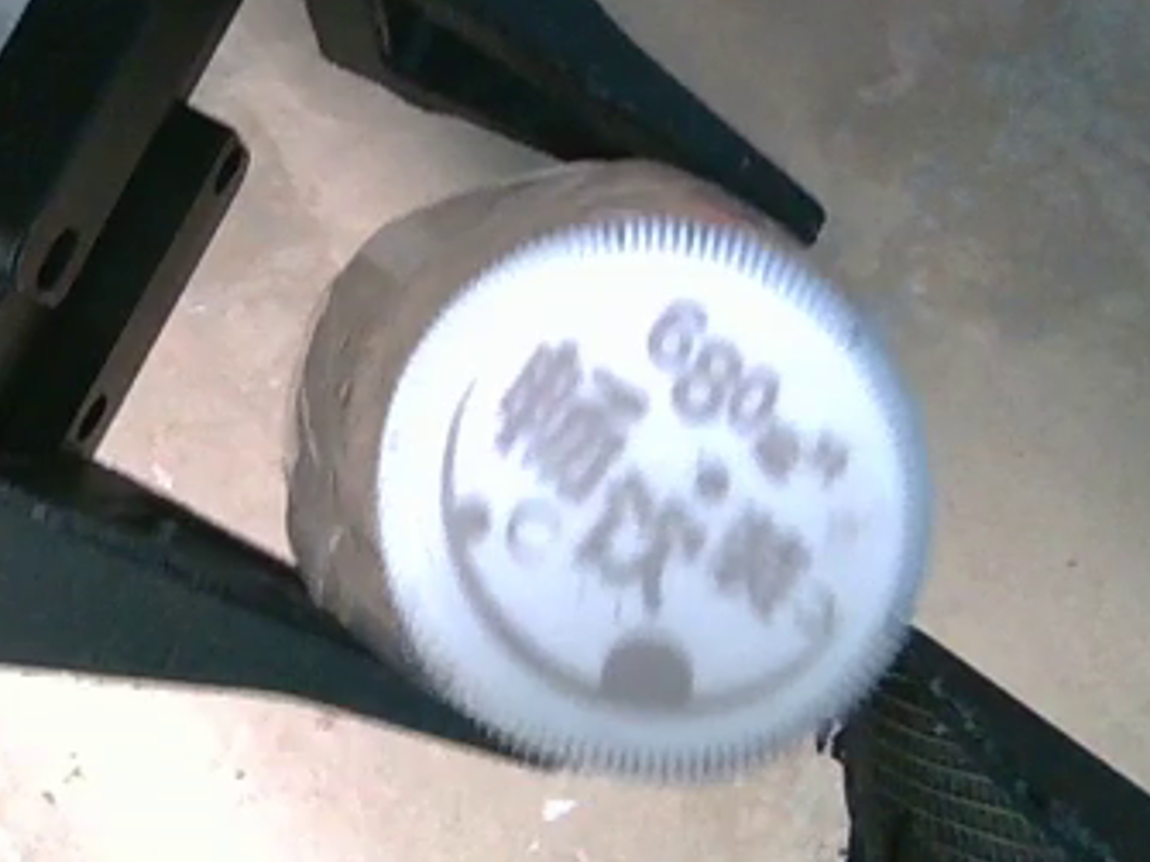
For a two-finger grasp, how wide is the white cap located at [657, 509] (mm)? Around 30 mm across.
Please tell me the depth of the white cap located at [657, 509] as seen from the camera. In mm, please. I'd estimate 71 mm.
